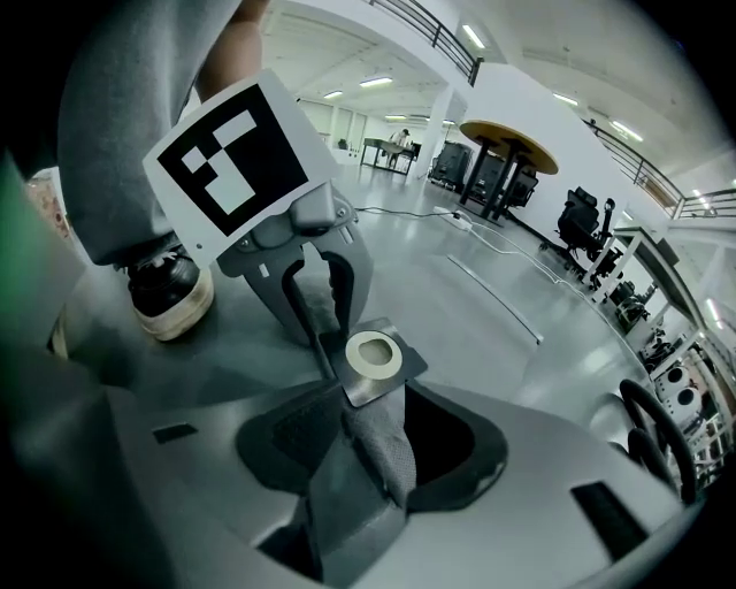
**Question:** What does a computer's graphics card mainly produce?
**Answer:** Images for the display

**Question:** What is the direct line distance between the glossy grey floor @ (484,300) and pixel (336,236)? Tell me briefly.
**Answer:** The distance from the glossy grey floor @ (484,300) to pixel (336,236) is 32.3 cm.

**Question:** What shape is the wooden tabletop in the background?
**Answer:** Round

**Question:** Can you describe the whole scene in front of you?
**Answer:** A gripper with a black and white marker is close to your own jaws, with a small dark square piece bearing a pale ring between them. A person in grey trousers and a dark shoe stands on the left. Behind them is a bright, open room with tables, office chairs, cables on the floor and railings above.

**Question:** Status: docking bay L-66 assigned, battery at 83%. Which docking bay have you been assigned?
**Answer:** L-66

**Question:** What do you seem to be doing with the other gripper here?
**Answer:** Handling a small item together

